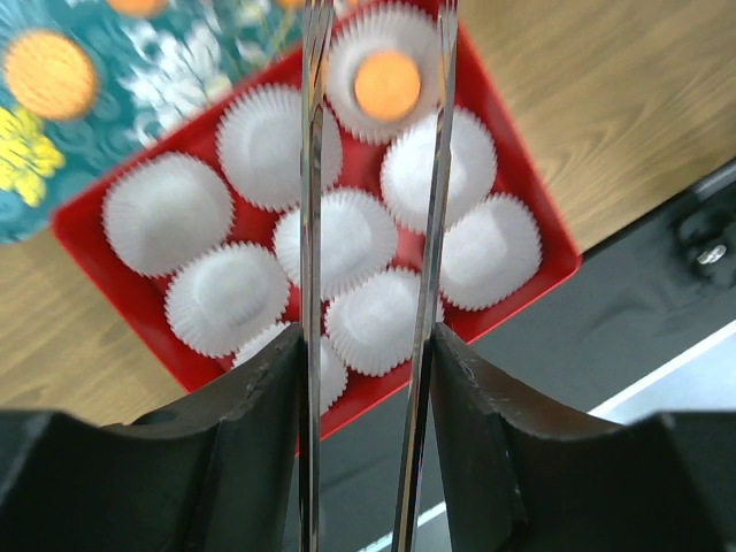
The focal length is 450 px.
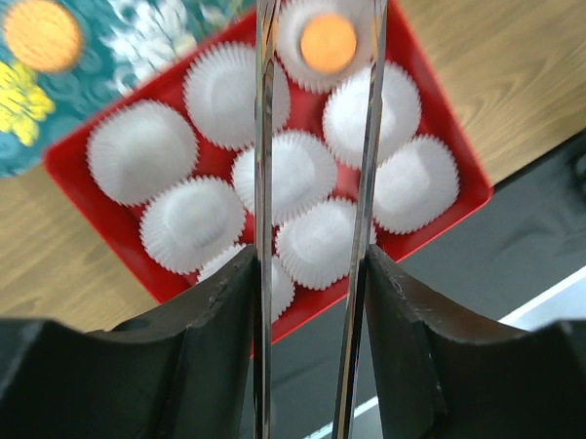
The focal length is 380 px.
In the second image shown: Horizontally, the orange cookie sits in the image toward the left.
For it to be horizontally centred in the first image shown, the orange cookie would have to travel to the right.
